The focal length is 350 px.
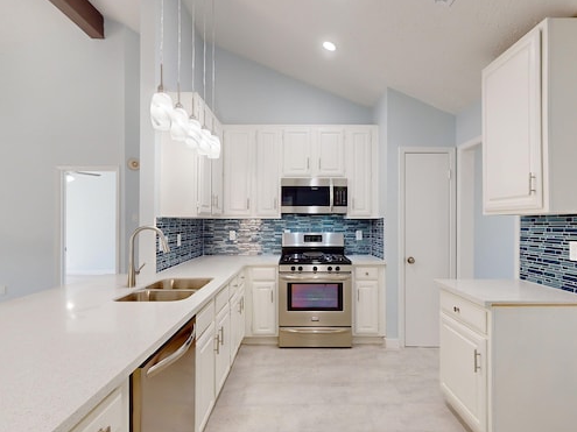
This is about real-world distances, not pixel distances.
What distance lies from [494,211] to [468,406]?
3.92 feet

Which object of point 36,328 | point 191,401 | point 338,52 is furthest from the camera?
point 338,52

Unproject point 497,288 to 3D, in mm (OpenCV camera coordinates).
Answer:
(1318, 457, 2176)

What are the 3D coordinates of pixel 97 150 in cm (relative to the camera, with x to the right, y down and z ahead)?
(-262, -89, 484)

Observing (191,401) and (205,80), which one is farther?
(205,80)

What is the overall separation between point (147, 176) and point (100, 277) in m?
0.84

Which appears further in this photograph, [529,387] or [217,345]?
[217,345]

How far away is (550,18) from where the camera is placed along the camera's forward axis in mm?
1808

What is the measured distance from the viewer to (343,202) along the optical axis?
3.95m

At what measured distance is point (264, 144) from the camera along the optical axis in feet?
13.4

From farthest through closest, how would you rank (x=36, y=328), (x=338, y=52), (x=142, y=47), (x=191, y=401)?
(x=338, y=52) > (x=142, y=47) > (x=191, y=401) > (x=36, y=328)

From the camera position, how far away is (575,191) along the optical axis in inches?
71.4

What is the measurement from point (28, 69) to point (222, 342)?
4.88 metres

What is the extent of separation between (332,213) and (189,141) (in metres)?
2.21

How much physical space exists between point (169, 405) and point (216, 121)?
290 cm

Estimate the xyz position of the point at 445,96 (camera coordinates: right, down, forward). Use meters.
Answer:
(1.50, -1.14, 3.32)

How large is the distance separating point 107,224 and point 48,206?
2614 millimetres

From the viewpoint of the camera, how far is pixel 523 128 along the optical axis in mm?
1924

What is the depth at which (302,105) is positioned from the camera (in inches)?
169

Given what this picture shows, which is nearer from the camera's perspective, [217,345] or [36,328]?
[36,328]

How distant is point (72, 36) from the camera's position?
190 inches

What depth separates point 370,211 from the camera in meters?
4.01

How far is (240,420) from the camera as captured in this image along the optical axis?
2309mm
